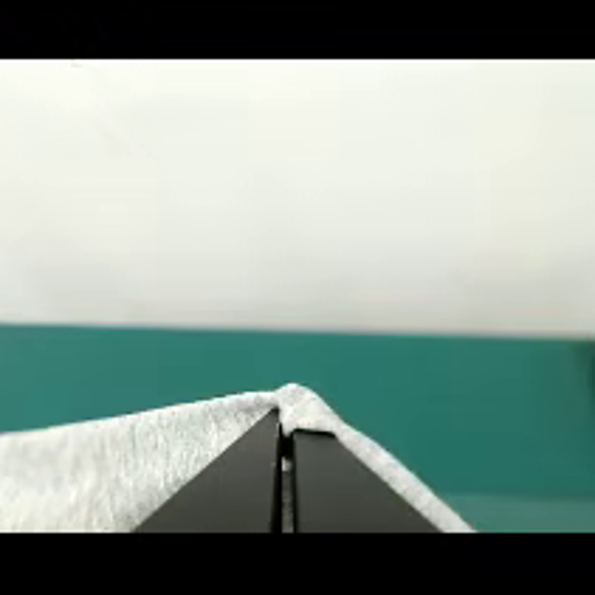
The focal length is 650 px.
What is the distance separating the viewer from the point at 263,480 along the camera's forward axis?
12.3 cm

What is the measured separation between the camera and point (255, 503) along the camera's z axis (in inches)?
4.43

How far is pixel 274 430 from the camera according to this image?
0.152 metres

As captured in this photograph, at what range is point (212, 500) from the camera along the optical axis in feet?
0.364

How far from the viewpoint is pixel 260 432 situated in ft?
0.485
